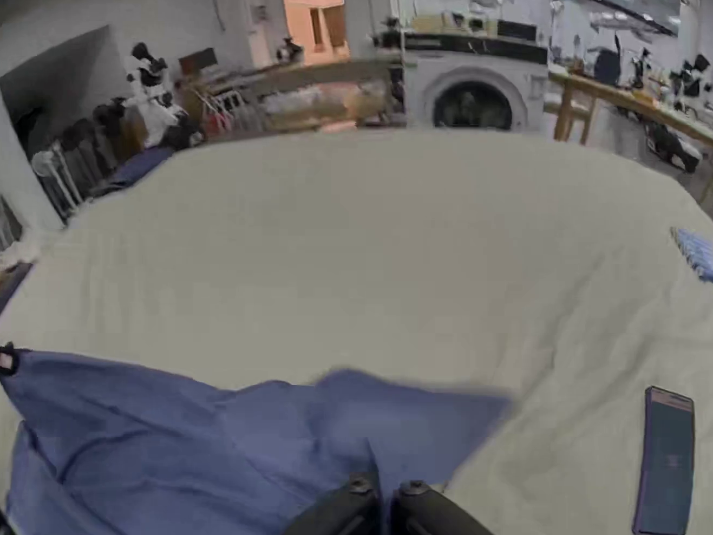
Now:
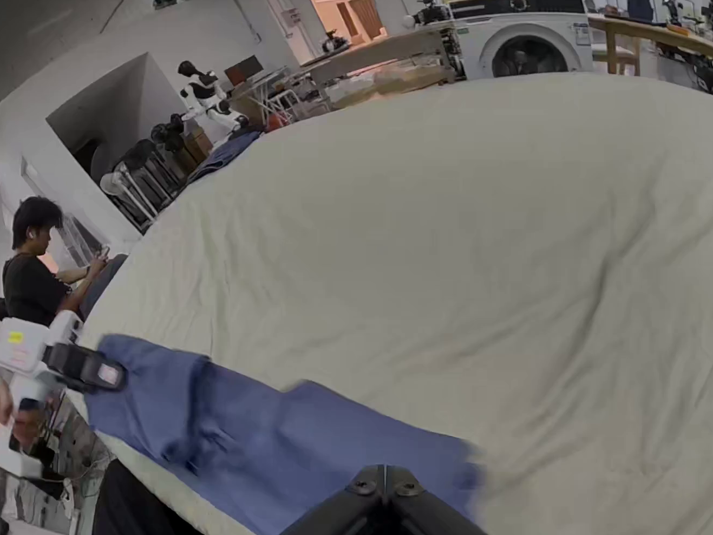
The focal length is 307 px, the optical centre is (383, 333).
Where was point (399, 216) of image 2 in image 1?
[251, 333]
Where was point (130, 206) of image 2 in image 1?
[57, 189]
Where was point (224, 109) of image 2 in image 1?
[166, 101]
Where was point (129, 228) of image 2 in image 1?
[51, 214]
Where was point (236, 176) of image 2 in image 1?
[133, 207]
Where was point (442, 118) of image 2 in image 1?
[345, 180]
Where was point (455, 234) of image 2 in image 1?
[300, 375]
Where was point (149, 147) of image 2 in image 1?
[87, 128]
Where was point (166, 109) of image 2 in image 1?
[112, 89]
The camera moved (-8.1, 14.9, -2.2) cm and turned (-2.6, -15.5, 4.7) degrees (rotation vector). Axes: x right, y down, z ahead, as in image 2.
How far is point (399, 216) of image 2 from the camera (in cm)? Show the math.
In image 1: (251, 333)
Lens distortion: too large to triangulate
Estimated depth ≈ 39.6 cm
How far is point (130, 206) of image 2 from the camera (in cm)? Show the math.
In image 1: (57, 189)
Lens distortion: too large to triangulate
Estimated depth ≈ 319.1 cm
